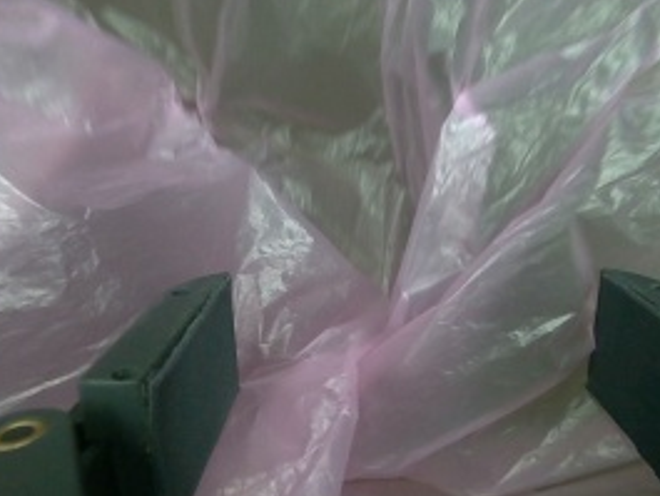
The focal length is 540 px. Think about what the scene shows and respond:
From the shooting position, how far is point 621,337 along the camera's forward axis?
88 millimetres

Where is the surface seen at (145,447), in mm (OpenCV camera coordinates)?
(-22, 24, 67)

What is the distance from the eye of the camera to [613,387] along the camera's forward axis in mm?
90

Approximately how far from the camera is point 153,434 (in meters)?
0.067

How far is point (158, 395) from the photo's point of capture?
6.7 cm

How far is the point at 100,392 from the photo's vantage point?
66 millimetres

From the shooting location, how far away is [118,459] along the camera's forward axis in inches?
2.64

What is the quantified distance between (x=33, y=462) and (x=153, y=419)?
13 mm

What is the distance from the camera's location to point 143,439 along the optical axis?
6.6 centimetres

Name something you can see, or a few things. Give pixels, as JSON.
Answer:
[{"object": "pink bag", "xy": [367, 380]}]

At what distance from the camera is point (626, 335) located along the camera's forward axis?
3.40 inches

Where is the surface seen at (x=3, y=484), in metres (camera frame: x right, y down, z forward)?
(-0.032, 0.023, 0.055)
